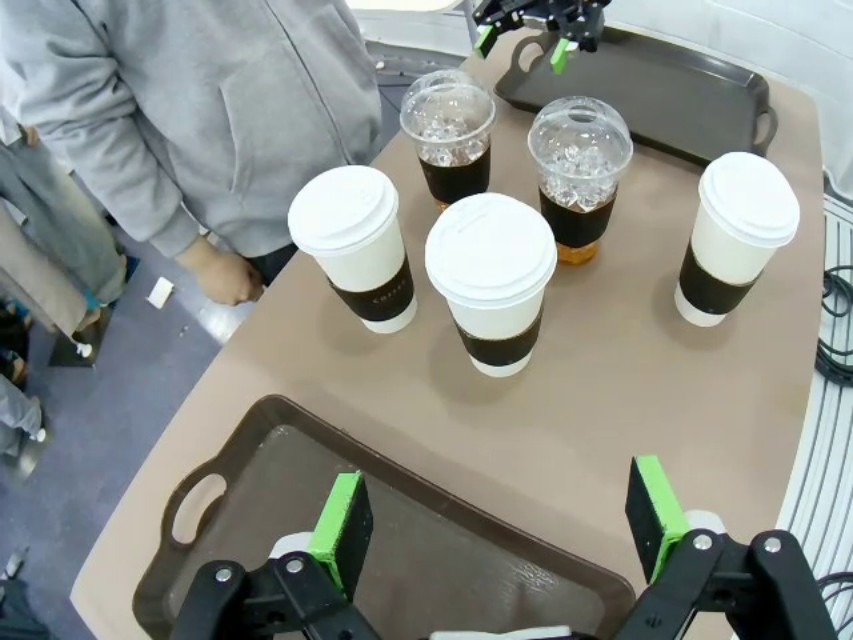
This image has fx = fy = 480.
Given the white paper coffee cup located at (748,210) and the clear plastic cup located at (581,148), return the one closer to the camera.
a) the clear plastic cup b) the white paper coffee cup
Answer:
b
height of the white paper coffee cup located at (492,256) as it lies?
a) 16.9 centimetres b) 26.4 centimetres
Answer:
a
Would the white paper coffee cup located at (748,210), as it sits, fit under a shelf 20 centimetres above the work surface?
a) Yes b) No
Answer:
a
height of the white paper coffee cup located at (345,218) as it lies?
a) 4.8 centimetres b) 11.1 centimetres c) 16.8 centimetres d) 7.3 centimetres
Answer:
c
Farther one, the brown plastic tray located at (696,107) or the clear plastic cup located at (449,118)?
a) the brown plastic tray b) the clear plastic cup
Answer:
a
